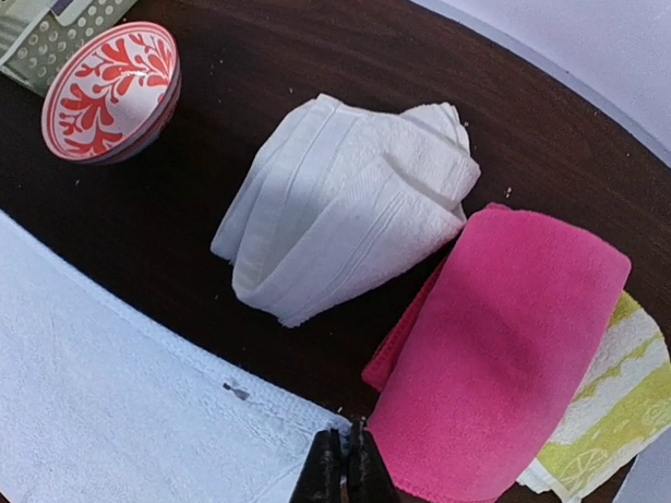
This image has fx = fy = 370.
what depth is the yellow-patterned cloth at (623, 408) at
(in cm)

17.2 cm.

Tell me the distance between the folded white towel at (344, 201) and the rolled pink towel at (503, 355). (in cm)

11.2 cm.

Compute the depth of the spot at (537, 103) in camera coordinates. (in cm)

25.6 cm.

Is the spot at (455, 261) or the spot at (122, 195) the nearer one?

The spot at (455, 261).

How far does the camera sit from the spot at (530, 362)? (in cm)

14.9 cm.

